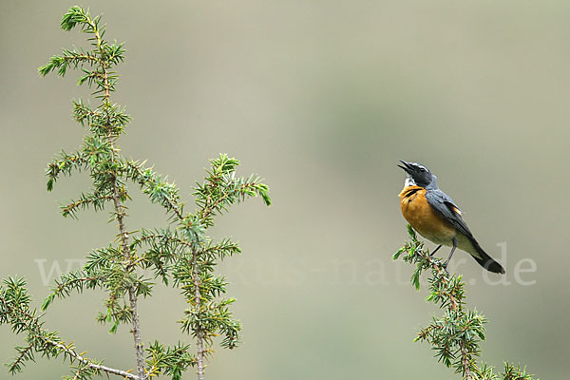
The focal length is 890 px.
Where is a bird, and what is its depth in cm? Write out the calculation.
Position in the image: (438, 216)
Edge pixels: (398, 165), (496, 273)
Size in pixels = √((496 - 398)² + (273 - 165)²) = 146 px
Actual size ≈ 12.7 cm
Distance from the camera = focal length · actual size / size in pixels = 890 · 12.7 / 146 = 77.4 cm
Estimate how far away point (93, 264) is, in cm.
51.1
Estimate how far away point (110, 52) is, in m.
0.511
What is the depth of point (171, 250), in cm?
50.3
